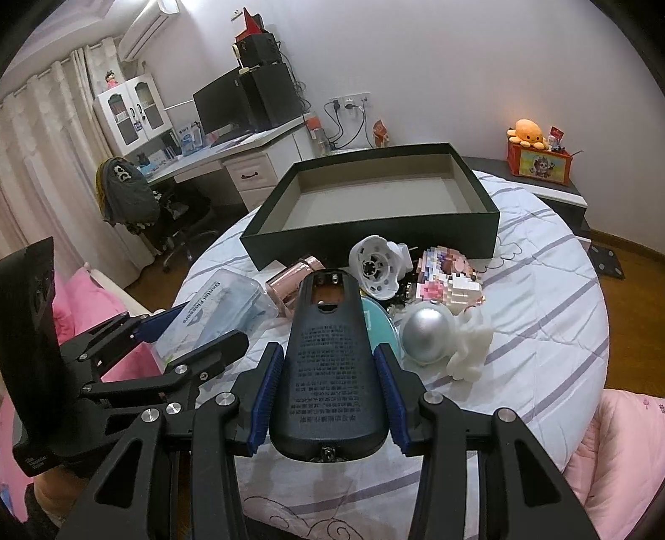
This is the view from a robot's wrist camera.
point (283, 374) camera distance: 0.100 m
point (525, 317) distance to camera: 0.179 m
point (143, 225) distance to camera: 1.392 m
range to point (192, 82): 1.453 m
